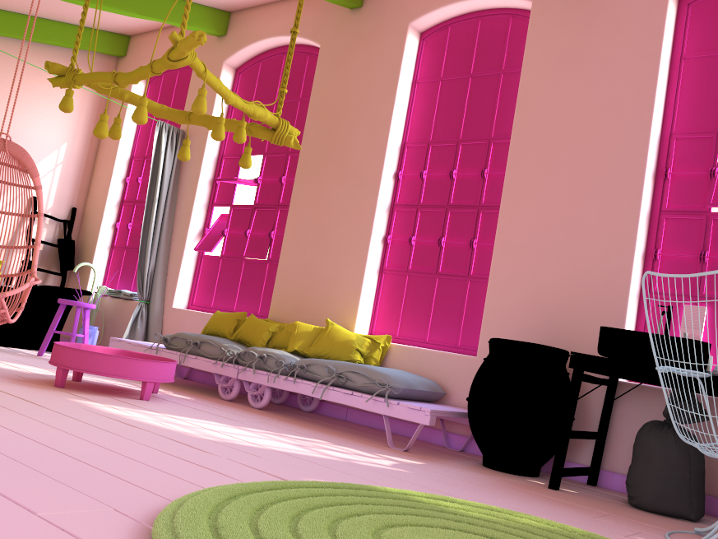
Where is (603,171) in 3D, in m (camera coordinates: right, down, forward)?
(1.74, -0.70, 5.17)

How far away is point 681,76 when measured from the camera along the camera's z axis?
16.9 feet

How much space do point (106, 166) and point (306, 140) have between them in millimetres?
3515

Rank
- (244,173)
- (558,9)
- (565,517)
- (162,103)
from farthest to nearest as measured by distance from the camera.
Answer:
(244,173) > (162,103) > (558,9) > (565,517)

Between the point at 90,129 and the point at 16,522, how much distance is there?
8337 millimetres

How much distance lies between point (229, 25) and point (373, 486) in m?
6.60

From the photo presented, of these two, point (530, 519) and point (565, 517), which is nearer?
point (530, 519)

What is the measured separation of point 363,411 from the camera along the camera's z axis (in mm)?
6062

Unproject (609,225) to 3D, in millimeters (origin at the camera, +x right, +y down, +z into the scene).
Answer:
(1754, -305, 5063)

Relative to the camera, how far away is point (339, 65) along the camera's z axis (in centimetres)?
708

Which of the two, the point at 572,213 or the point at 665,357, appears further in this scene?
the point at 572,213

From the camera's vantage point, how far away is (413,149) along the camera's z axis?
21.6 ft

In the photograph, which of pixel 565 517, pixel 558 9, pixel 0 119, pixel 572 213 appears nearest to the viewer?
pixel 565 517

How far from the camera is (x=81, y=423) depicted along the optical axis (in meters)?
3.75

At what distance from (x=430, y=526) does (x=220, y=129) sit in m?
3.49

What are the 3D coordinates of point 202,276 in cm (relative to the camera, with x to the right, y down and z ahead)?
(-173, 7, 811)

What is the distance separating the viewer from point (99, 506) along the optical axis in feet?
7.44

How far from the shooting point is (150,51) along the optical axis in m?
9.28

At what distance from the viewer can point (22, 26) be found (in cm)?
859

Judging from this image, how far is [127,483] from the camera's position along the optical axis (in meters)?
2.64

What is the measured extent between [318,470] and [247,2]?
595 cm

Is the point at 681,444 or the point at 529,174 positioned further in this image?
the point at 529,174

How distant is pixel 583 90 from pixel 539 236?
44.7 inches
